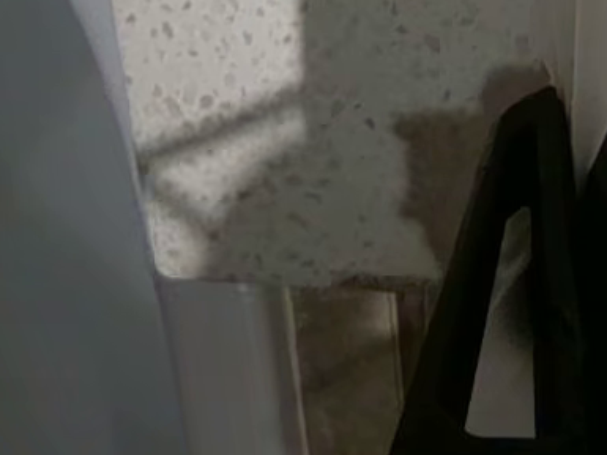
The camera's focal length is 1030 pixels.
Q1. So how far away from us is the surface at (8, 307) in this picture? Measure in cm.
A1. 113 cm.

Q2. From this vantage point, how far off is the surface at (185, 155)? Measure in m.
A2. 0.28 m.

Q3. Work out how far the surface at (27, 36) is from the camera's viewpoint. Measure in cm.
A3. 101 cm.

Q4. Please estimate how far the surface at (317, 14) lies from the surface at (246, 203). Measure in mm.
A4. 57 mm.

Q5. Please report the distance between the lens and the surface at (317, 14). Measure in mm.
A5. 250 mm.

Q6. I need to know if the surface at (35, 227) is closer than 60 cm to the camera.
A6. No.

